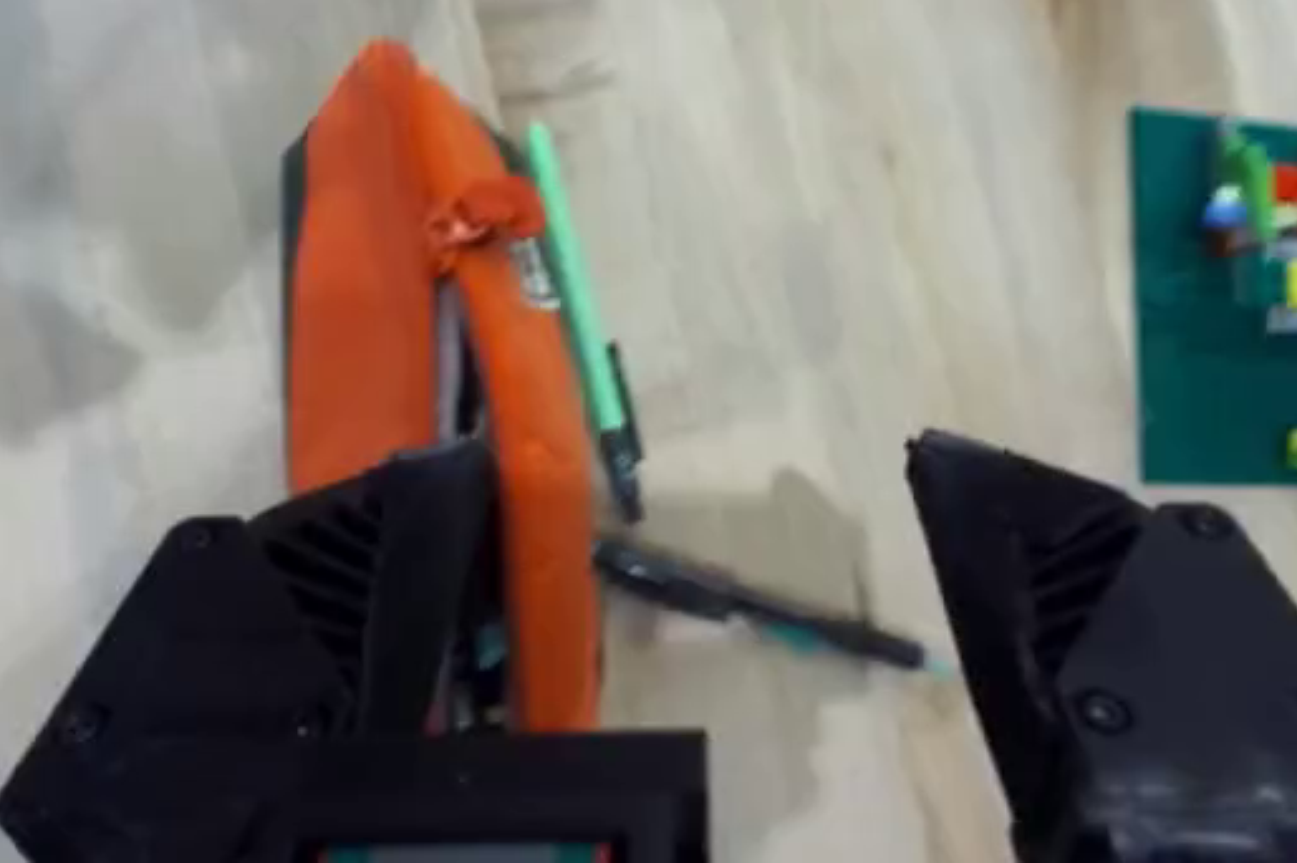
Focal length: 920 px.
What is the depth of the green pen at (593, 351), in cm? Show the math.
Actual span: about 14.3 cm
Edge pixels: (531, 125), (640, 517)
Apparent span = sqrt((640 - 531)^2 + (517 - 125)^2) = 407 px
Distance from the camera = focal length * actual span / apparent span = 920 * 14.3 / 407 = 32.3 cm
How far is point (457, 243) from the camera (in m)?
0.22
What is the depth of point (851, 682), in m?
0.34
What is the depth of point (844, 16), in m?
0.36
